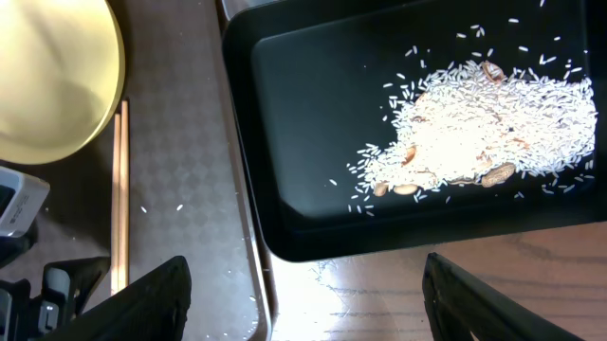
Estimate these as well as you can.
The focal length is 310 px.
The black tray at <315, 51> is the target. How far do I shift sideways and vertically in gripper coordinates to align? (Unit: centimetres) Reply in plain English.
Shift 1.1 cm to the right and 5.5 cm up.

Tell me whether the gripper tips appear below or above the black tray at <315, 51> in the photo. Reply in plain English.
The gripper tips appear below the black tray at <315, 51> in the photo.

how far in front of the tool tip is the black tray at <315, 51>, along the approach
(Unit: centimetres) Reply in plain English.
Roughly 19.0 cm ahead of the tips.

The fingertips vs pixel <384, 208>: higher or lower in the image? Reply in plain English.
In the image, the fingertips appear lower than pixel <384, 208>.

